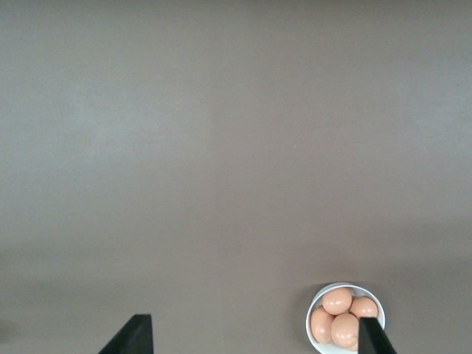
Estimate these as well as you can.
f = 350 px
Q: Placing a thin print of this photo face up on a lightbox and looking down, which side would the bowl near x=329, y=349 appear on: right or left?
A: Right.
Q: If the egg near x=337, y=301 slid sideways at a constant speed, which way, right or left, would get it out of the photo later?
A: Left.
